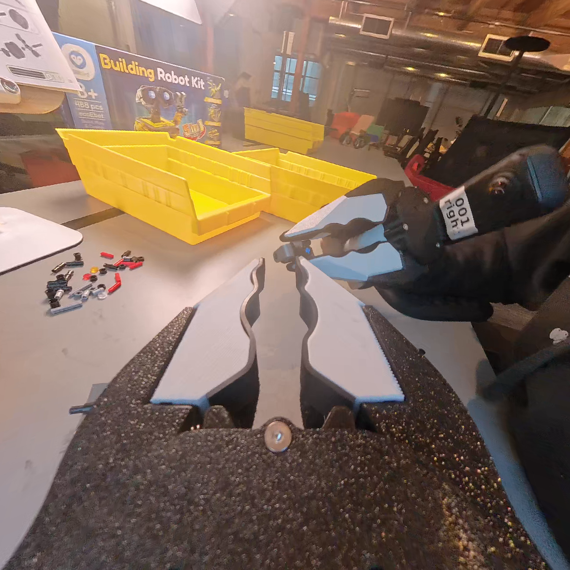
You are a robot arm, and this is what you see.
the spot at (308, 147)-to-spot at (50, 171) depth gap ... 0.81 m
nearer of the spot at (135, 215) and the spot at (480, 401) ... the spot at (480, 401)
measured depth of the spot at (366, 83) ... 4.97 m
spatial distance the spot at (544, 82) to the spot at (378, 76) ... 2.88 m
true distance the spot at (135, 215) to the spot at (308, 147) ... 0.74 m
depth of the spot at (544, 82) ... 4.29 m
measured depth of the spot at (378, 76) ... 4.89 m
